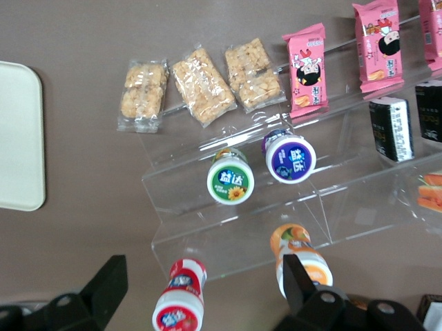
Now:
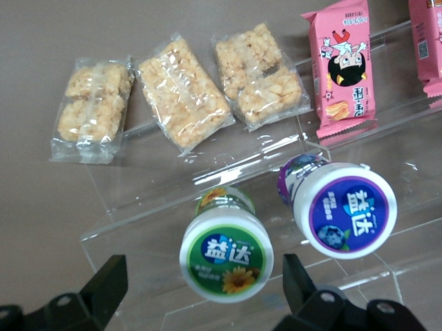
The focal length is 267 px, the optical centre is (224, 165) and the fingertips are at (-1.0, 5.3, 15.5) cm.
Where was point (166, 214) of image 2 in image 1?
[194, 164]
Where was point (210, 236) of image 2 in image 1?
[222, 170]
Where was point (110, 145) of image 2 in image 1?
[156, 121]
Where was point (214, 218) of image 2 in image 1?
[224, 162]
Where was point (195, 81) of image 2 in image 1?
[211, 78]
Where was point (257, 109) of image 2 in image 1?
[251, 99]
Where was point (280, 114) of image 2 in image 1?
[266, 102]
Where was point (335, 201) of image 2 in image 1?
[285, 154]
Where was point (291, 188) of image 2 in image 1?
[266, 148]
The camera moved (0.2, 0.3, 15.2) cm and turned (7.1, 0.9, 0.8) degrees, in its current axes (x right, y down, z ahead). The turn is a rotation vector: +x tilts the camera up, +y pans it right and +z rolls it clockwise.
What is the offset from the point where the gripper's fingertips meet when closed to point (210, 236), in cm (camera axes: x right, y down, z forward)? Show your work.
In image 1: (222, 170)
Lens distortion: small
With the camera's turn undone = (222, 170) rotated by (-7.1, -0.9, -0.8) degrees = (218, 203)
Disparity in y = 203 - 236 = -33 px
Pixels from centre = 203 - 165 = 38 px
Depth = (focal length * move down - pixels from centre * move ahead) / disparity = (267 * 0.3 - 38 * 15.2) / (-33) = (80.1 - 577.6) / (-33) = -497.5 / (-33) = 15.1 cm
Right of the camera = (x - centre x) * depth / focal length = (210 - 224) * 15.1 / 267 = -0.8 cm
Down from the camera = (y - centre y) * depth / focal length = (236 - 165) * 15.1 / 267 = 4.0 cm
From the fingertips = (right, down, depth) - fingertips = (-0.8, 4.0, 15.1) - (-1.0, 5.3, 15.5) = (0.2, -1.3, -0.4) cm
Between the fingers? maybe
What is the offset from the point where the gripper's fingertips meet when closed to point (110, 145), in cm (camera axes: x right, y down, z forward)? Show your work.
In image 1: (156, 121)
Lens distortion: small
With the camera's turn undone = (156, 121) rotated by (-7.1, -0.9, -0.8) degrees = (152, 155)
Disparity in x = 152 - 110 = 42 px
Pixels from centre = 152 - 224 = -72 px
Depth = (focal length * move right - pixels from centre * move ahead) / disparity = (267 * 0.2 - (-72) * 15.2) / 42 = (53.4 - (-1094.4)) / 42 = 1147.8 / 42 = 27.3 cm
Right of the camera = (x - centre x) * depth / focal length = (110 - 224) * 27.3 / 267 = -11.7 cm
Down from the camera = (y - centre y) * depth / focal length = (145 - 165) * 27.3 / 267 = -2.0 cm
From the fingertips = (right, down, depth) - fingertips = (-11.7, -2.0, 27.3) - (-1.0, 5.3, 15.5) = (-10.7, -7.3, 11.8) cm
Between the fingers? no
